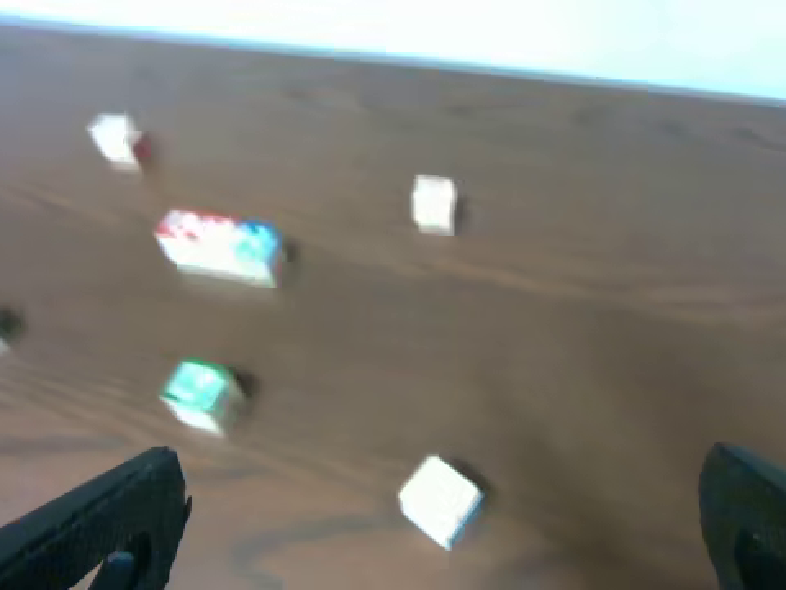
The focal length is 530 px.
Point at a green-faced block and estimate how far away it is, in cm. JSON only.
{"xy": [200, 394], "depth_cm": 31.9}
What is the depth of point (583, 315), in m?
0.395
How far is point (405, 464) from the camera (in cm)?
32.1
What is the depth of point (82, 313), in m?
0.397
